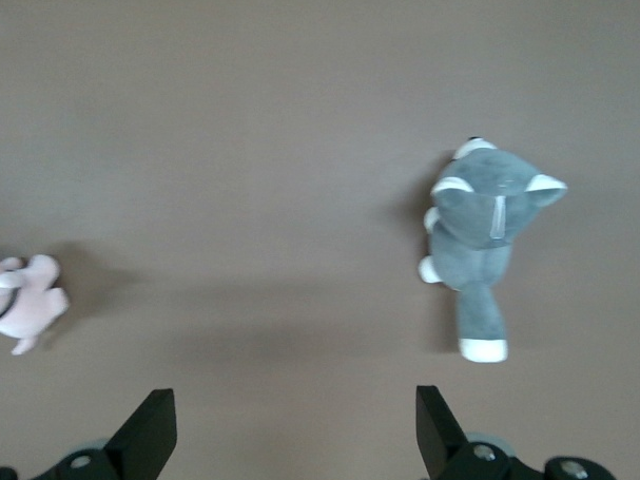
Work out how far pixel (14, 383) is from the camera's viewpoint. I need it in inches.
~25.4 in.
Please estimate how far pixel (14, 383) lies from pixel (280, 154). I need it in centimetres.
~55.9 cm.
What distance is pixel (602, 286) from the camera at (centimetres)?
~58.1 cm.
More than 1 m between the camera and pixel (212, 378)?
No.
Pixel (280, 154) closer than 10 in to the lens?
No.
